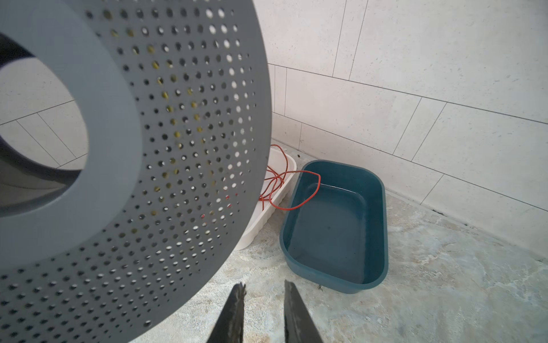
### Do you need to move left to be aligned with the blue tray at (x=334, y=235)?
no

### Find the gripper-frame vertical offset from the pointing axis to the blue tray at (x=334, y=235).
0.169 meters down

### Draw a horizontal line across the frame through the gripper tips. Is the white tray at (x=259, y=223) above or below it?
above

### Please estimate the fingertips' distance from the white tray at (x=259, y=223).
0.264 meters

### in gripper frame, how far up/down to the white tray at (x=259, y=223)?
0.133 meters down

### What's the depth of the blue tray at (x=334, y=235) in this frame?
0.383 meters

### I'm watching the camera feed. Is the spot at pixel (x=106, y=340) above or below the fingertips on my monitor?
below

